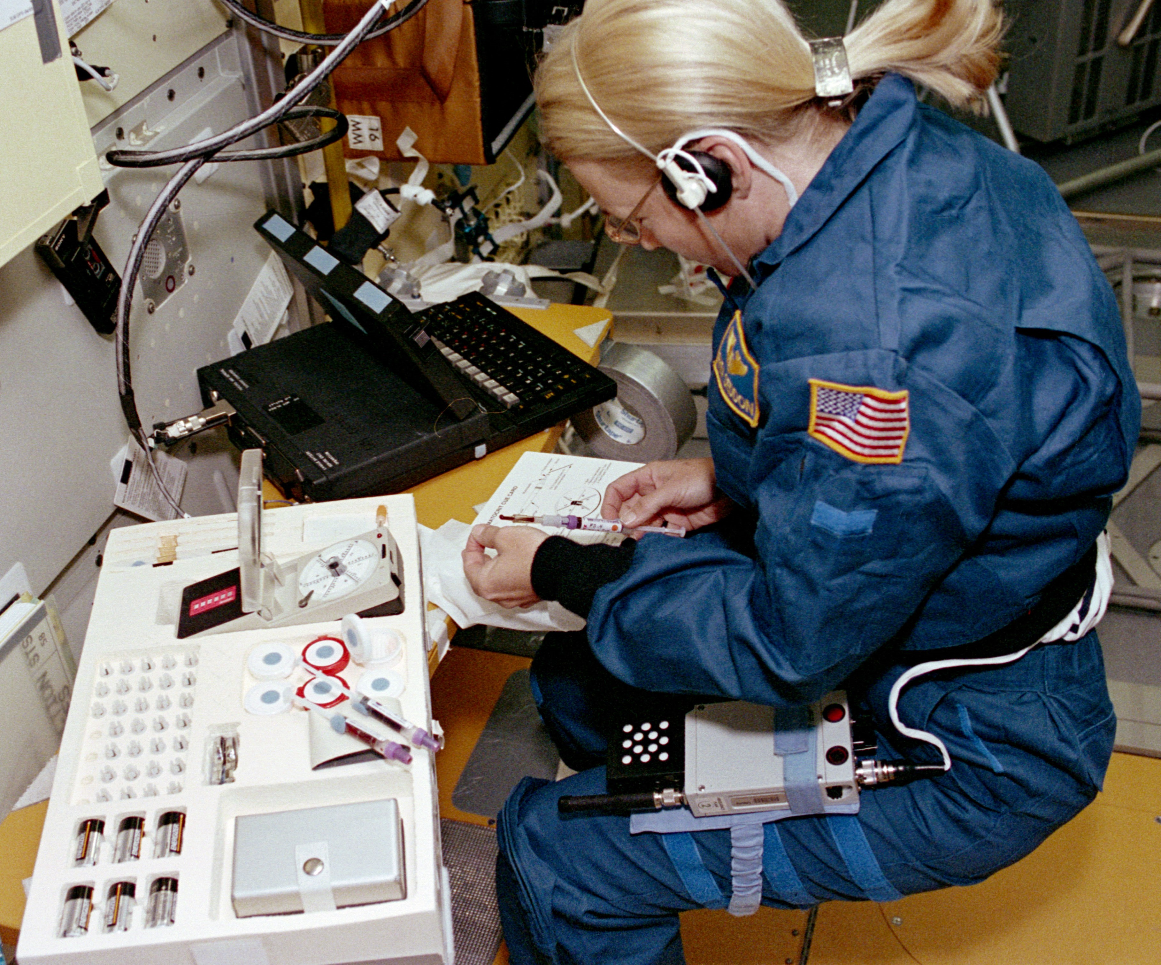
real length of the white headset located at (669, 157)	0.18m
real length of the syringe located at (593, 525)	0.16m
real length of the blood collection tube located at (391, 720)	0.09m
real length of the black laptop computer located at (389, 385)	0.39m
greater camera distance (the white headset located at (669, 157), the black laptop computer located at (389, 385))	The black laptop computer
